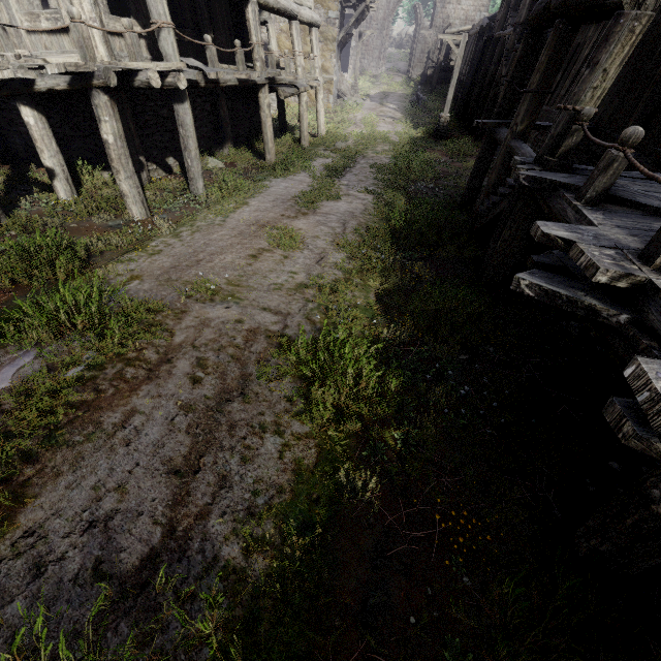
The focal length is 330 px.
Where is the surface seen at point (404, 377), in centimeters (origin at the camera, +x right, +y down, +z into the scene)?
(97, 61, 432)

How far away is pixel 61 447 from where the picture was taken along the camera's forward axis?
3.04 m

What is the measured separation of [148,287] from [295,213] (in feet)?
14.3

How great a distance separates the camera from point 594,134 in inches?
307

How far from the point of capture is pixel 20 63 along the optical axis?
6688 millimetres

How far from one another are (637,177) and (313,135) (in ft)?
58.0

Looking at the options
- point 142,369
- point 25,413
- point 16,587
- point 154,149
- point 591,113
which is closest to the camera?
point 16,587

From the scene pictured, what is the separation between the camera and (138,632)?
81.2 inches

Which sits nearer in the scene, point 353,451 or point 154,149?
point 353,451

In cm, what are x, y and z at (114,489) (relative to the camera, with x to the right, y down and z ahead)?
(-181, 133, 277)

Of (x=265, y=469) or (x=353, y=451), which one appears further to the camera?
(x=353, y=451)

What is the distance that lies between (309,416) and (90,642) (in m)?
2.22

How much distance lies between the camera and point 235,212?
8.01m

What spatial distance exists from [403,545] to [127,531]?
2185 millimetres

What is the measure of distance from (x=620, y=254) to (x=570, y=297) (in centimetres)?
59

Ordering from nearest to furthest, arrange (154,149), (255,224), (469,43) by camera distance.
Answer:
(255,224), (154,149), (469,43)

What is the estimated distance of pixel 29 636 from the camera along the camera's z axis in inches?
80.4

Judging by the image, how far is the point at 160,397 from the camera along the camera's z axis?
3.57m

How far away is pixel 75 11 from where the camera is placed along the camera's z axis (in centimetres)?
576

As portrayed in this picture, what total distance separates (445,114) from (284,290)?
20.1 meters

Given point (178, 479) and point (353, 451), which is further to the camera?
point (353, 451)

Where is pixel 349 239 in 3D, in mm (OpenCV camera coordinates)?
(423, -2026, 7324)

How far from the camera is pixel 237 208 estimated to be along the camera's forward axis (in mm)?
8211
